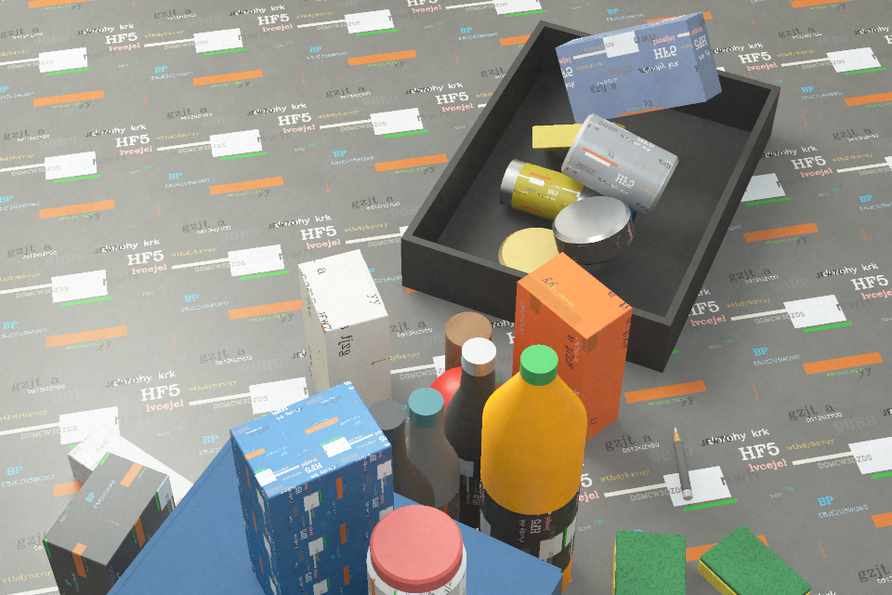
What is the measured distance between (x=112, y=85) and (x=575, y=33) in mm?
570

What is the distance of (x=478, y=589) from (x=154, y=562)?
9.42 inches

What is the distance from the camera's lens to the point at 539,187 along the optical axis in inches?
70.46

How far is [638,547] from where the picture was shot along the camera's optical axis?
4.911 ft

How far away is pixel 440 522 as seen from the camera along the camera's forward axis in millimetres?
1048

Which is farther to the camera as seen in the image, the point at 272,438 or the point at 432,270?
the point at 432,270

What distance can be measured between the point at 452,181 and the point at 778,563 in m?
0.561

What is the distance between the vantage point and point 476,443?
145.1 cm

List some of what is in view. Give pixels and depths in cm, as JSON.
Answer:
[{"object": "jar", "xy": [416, 554], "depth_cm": 103.1}]

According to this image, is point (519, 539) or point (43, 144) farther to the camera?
point (43, 144)

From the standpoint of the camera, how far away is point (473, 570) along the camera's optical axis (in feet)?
3.878

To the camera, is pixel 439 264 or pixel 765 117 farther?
pixel 765 117

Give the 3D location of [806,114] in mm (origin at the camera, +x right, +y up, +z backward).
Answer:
(437, 221, -1949)

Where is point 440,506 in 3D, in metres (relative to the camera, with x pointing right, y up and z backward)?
(-0.005, -0.185, -1.432)

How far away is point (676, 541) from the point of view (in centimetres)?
150.1

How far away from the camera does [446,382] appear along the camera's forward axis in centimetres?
158.5

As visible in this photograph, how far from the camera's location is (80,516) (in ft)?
4.432

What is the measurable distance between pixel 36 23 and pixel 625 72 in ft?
2.562
